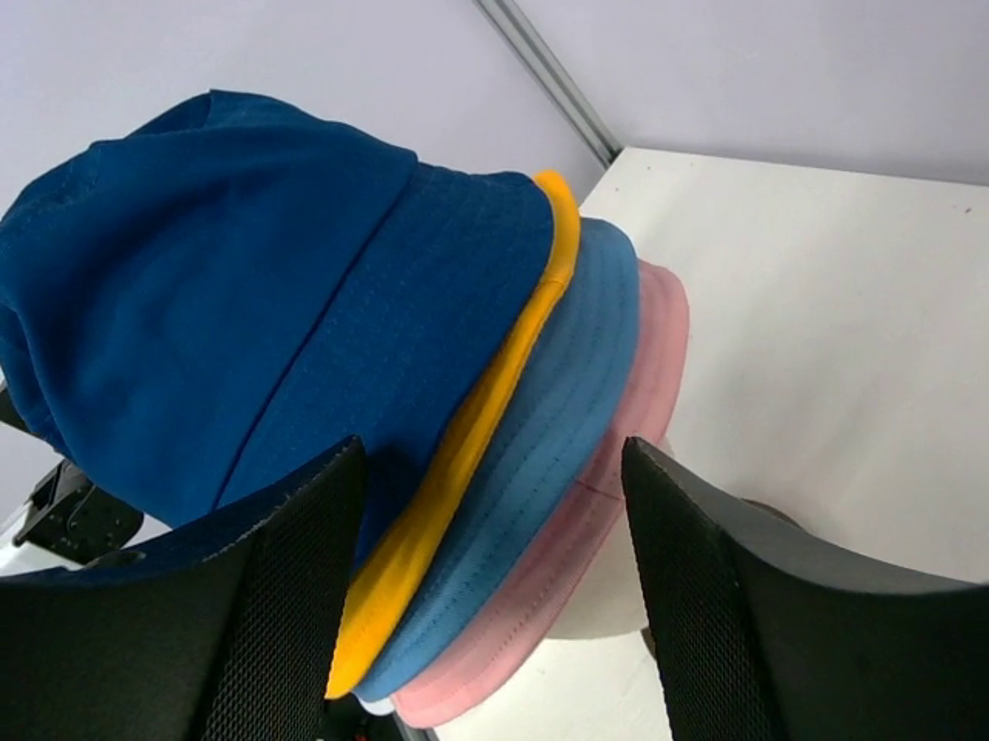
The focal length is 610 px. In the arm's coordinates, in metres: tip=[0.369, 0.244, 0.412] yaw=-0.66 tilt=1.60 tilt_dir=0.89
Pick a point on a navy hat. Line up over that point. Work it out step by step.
Navy hat: at (244, 284)
Where the gripper would land: (525, 464)
Error right in the picture ≈ -0.051 m
Error up in the picture ≈ 0.048 m
Picture right, in the arm's axes = (cos(yaw), sin(yaw)) = (cos(-0.66), sin(-0.66)) = (0.790, -0.613)
Picture up, in the arm's axes = (-sin(yaw), cos(yaw)) = (0.613, 0.790)
Move = error right × picture right + error up × picture up = -0.051 × (0.790, -0.613) + 0.048 × (0.613, 0.790) = (-0.011, 0.069) m
New position = tip + move = (0.369, 0.244) + (-0.011, 0.069) = (0.358, 0.313) m
Distance to move = √((-0.011)² + 0.069²) = 0.070 m
Already lined up (within 0.02 m)? 0.070 ≥ 0.02, so no
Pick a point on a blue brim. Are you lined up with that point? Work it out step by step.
Blue brim: at (567, 394)
Where the gripper would land: (525, 464)
Error right in the picture ≈ 0.013 m
Error up in the picture ≈ 0.019 m
Picture right, in the arm's axes = (cos(yaw), sin(yaw)) = (cos(-0.66), sin(-0.66)) = (0.790, -0.613)
Picture up, in the arm's axes = (-sin(yaw), cos(yaw)) = (0.613, 0.790)
Move = error right × picture right + error up × picture up = 0.013 × (0.790, -0.613) + 0.019 × (0.613, 0.790) = (0.022, 0.007) m
New position = tip + move = (0.369, 0.244) + (0.022, 0.007) = (0.391, 0.251) m
Distance to move = √(0.022² + 0.007²) = 0.023 m
Lined up (within 0.02 m)? 0.023 ≥ 0.02, so no
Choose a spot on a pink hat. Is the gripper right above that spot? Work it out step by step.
Pink hat: at (506, 632)
Where the gripper would land: (525, 464)
Error right in the picture ≈ -0.030 m
Error up in the picture ≈ -0.028 m
Picture right, in the arm's axes = (cos(yaw), sin(yaw)) = (cos(-0.66), sin(-0.66)) = (0.790, -0.613)
Picture up, in the arm's axes = (-sin(yaw), cos(yaw)) = (0.613, 0.790)
Move = error right × picture right + error up × picture up = -0.030 × (0.790, -0.613) + (-0.028) × (0.613, 0.790) = (-0.041, -0.004) m
New position = tip + move = (0.369, 0.244) + (-0.041, -0.004) = (0.328, 0.240) m
Distance to move = √((-0.041)² + (-0.004)²) = 0.041 m
Lined up (within 0.02 m)? 0.041 ≥ 0.02, so no
